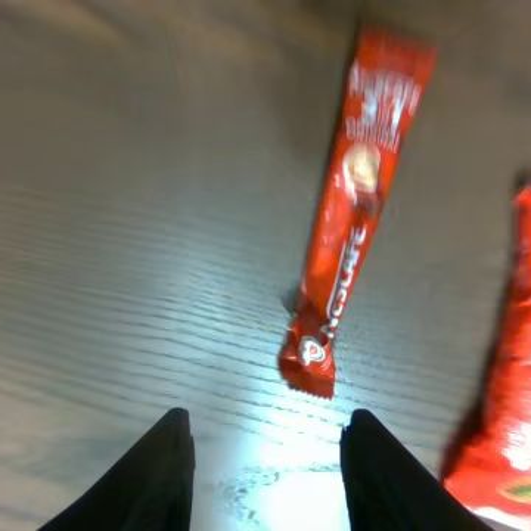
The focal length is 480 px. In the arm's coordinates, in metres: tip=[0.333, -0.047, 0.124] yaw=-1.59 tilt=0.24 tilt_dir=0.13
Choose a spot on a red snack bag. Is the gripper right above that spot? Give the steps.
Red snack bag: at (388, 74)
Where the gripper would land: (271, 278)
Gap right in the image ~ 0.046 m
Gap up in the image ~ 0.088 m
Image right, in the arm's axes = (cos(yaw), sin(yaw)) = (cos(-1.59), sin(-1.59)) = (-0.019, -1.000)
Image up, in the arm's axes = (-sin(yaw), cos(yaw)) = (1.000, -0.019)
Move = gap right * image right + gap up * image up = 0.046 * (-0.019, -1.000) + 0.088 * (1.000, -0.019) = (0.087, -0.048) m
Target = tip + move = (0.333, -0.047) + (0.087, -0.048) = (0.420, -0.095) m
Length of the move = sqrt(0.087**2 + (-0.048)**2) = 0.099 m
Lined up (within 0.02 m)? 0.099 >= 0.02, so no
